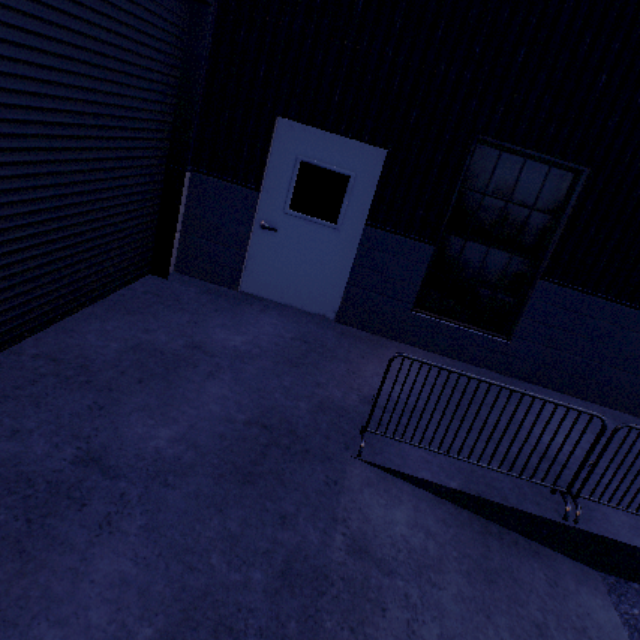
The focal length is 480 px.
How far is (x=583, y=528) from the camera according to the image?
4.21 meters

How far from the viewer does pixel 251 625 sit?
8.77ft

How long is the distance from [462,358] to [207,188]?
14.4ft

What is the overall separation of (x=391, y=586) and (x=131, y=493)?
1856mm

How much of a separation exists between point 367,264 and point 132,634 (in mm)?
5121

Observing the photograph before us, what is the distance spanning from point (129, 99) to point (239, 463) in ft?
12.6

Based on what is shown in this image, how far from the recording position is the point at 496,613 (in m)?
3.39

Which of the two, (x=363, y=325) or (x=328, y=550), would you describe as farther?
(x=363, y=325)

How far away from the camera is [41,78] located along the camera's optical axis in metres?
3.77

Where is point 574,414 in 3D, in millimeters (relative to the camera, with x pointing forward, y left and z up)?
(6393, -3464, -1279)

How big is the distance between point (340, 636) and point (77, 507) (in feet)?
5.87

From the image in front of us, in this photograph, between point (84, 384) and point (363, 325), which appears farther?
point (363, 325)

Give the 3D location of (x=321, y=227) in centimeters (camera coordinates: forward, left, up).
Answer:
(672, -3, 131)

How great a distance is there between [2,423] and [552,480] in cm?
488

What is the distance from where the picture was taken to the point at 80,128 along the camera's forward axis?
173 inches

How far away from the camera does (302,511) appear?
3527mm

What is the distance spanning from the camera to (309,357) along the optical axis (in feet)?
19.1

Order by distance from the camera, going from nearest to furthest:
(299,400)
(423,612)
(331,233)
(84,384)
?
(423,612), (84,384), (299,400), (331,233)

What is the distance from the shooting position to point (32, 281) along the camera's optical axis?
4.43 meters

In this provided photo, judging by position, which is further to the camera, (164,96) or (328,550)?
(164,96)

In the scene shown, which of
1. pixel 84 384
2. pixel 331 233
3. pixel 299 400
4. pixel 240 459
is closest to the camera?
pixel 240 459

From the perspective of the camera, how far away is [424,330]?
6.93 m

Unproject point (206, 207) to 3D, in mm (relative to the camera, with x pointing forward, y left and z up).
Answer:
(6785, 1588, 1582)
